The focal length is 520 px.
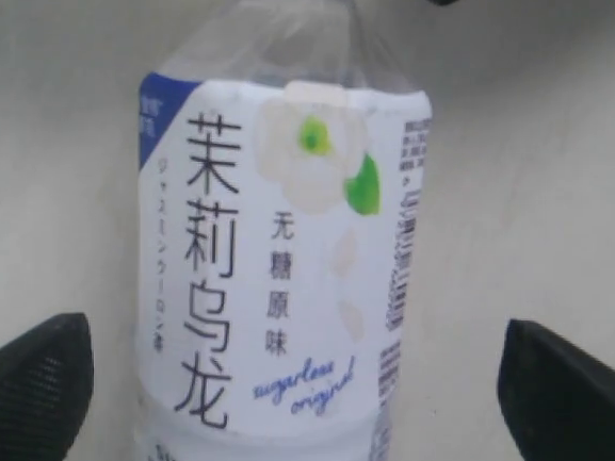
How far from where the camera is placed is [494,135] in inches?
6.14

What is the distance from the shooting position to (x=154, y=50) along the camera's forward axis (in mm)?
148

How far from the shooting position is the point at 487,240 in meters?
0.165

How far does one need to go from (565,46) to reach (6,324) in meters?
0.192

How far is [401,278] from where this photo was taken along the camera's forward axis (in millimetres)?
114

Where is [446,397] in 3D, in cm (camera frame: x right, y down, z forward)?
(4.7, 5.7, 18.4)

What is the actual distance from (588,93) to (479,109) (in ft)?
0.099

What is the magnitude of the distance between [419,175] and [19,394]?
0.280 feet

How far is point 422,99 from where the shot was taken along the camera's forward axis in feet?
0.351

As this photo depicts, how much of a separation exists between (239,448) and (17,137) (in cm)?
11.3

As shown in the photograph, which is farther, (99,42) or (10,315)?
(10,315)

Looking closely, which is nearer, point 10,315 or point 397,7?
point 397,7

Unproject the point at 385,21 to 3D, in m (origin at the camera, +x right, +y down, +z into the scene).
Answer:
(0.022, -0.059, 0.147)

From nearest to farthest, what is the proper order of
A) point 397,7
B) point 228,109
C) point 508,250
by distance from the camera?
point 228,109 < point 397,7 < point 508,250

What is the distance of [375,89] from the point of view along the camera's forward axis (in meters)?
0.096

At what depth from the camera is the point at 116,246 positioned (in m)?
0.166

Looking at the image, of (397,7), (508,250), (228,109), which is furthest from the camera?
(508,250)

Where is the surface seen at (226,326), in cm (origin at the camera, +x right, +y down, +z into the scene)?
(-1.6, 1.8, 10.1)

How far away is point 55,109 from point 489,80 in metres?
0.127

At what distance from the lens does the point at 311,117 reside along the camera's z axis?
0.091 m

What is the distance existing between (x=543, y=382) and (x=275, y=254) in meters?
0.057

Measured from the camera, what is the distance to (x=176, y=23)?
5.76 inches

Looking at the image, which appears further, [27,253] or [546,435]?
[27,253]
